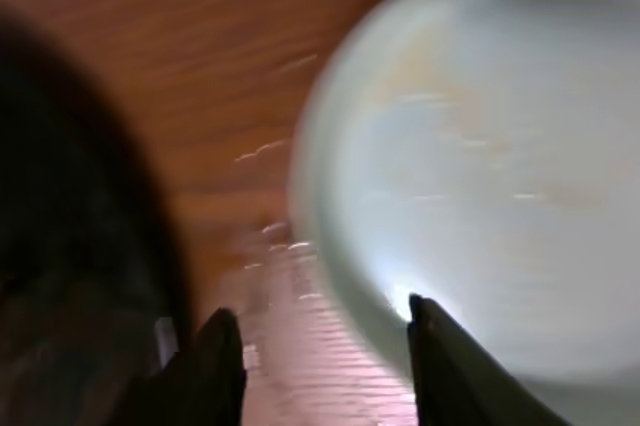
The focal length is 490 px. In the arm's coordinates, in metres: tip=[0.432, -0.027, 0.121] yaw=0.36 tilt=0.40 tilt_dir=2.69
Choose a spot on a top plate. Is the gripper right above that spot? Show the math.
Top plate: at (559, 180)
Spot straight below the gripper: (395, 202)
Offset right in the picture ≈ 0.064 m
Offset up in the picture ≈ 0.014 m
Picture right, in the arm's axes = (cos(yaw), sin(yaw)) = (cos(0.36), sin(0.36)) = (0.936, 0.352)
Picture up, in the arm's axes = (-sin(yaw), cos(yaw)) = (-0.352, 0.936)
Move = offset right × picture right + offset up × picture up = 0.064 × (0.936, 0.352) + 0.014 × (-0.352, 0.936) = (0.055, 0.036) m
New position = tip + move = (0.432, -0.027) + (0.055, 0.036) = (0.487, 0.009) m
Distance to move = √(0.055² + 0.036²) = 0.066 m
Lined up (within 0.02 m)? 0.066 ≥ 0.02, so no
